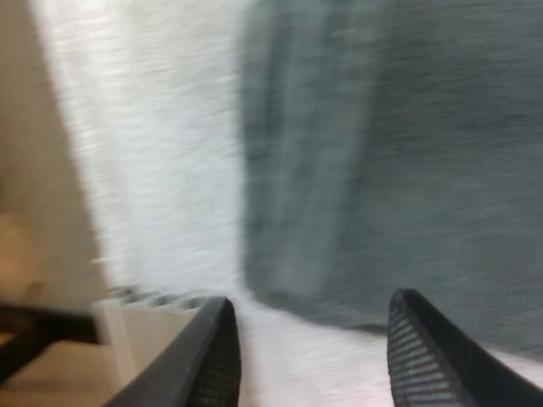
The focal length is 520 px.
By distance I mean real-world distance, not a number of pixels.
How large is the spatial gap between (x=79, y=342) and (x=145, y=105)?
0.153 m

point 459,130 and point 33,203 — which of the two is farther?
point 33,203

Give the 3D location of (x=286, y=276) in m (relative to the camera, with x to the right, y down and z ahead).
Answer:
(0.002, 0.030, 0.238)

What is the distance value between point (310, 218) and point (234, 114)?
0.181 feet

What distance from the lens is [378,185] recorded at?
0.659ft

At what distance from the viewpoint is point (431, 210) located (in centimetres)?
19.8

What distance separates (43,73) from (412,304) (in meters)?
0.224

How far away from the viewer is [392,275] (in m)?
0.215

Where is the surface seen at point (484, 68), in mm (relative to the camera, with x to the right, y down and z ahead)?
(67, -48, 172)

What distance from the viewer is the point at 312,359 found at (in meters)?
0.248

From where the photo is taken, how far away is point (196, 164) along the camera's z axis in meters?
0.238

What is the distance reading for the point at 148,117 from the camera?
0.239m

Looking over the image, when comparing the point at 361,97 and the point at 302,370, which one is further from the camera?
the point at 302,370

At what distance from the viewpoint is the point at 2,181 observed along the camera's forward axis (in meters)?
0.285

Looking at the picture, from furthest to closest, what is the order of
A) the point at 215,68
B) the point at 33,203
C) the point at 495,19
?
the point at 33,203, the point at 215,68, the point at 495,19

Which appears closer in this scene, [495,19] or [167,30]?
[495,19]

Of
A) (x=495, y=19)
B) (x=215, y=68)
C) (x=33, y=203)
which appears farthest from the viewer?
(x=33, y=203)

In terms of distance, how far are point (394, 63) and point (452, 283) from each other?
89 mm

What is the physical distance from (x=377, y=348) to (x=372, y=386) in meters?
0.019

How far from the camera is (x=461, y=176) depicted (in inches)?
7.44

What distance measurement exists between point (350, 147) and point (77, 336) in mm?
204

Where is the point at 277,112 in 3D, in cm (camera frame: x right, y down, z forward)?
(-0.2, -4.0, 20.8)

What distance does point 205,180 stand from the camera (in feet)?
0.784
